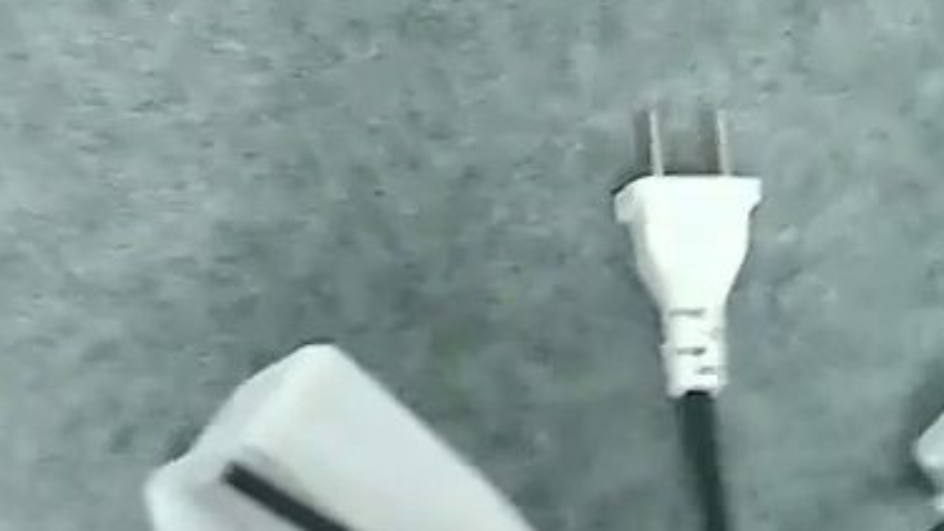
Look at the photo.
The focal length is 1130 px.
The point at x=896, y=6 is 0 inches above the floor.
